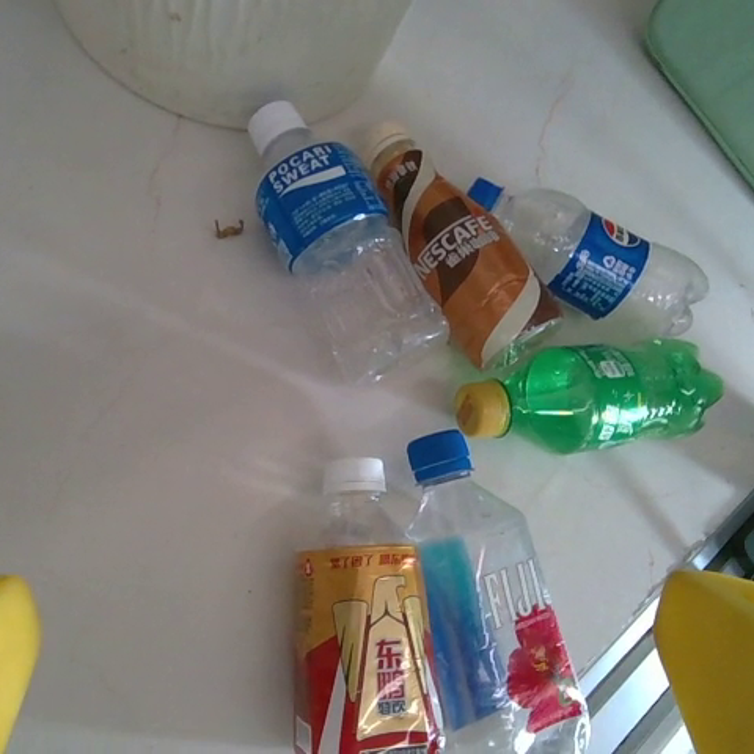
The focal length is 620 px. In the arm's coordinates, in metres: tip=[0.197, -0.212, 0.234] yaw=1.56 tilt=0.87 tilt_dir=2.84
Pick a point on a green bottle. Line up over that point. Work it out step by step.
Green bottle: pixel (575, 399)
Where the gripper would land: (196, 613)
Offset right in the image ~ 0.183 m
Offset up in the image ~ 0.103 m
Image right, in the arm's axes = (cos(yaw), sin(yaw)) = (cos(1.56), sin(1.56)) = (0.011, 1.000)
Image up, in the arm's axes = (-sin(yaw), cos(yaw)) = (-1.000, 0.011)
Move = offset right * image right + offset up * image up = 0.183 * (0.011, 1.000) + 0.103 * (-1.000, 0.011) = (-0.101, 0.184) m
New position = tip + move = (0.197, -0.212) + (-0.101, 0.184) = (0.096, -0.028) m
Length of the move = sqrt((-0.101)**2 + 0.184**2) = 0.210 m
Lined up before the move (within 0.02 m)? 0.210 >= 0.02, so no
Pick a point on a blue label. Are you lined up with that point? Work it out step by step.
Blue label: pixel (318, 189)
Where the gripper would land: (196, 613)
Offset right in the image ~ 0.040 m
Offset up in the image ~ 0.200 m
Image right, in the arm's axes = (cos(yaw), sin(yaw)) = (cos(1.56), sin(1.56)) = (0.011, 1.000)
Image up, in the arm's axes = (-sin(yaw), cos(yaw)) = (-1.000, 0.011)
Move = offset right * image right + offset up * image up = 0.040 * (0.011, 1.000) + 0.200 * (-1.000, 0.011) = (-0.200, 0.042) m
New position = tip + move = (0.197, -0.212) + (-0.200, 0.042) = (-0.003, -0.170) m
Length of the move = sqrt((-0.200)**2 + 0.042**2) = 0.204 m
Lined up (within 0.02 m)? 0.204 >= 0.02, so no
